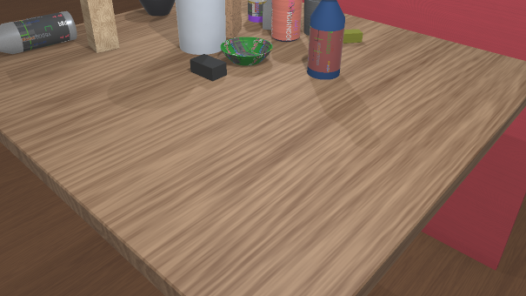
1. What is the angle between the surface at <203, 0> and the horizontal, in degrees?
Roughly 90°.
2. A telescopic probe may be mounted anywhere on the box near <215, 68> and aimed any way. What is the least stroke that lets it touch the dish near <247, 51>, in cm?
Roughly 3 cm.
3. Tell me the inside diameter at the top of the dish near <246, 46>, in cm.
Roughly 10 cm.
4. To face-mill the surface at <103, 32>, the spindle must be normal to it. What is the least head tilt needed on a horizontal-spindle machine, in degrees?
Roughly 0°.
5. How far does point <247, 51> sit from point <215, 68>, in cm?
Roughly 14 cm.
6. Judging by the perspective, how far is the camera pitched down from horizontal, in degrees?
Roughly 35°.
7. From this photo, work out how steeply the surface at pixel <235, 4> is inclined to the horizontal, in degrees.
Roughly 90°.
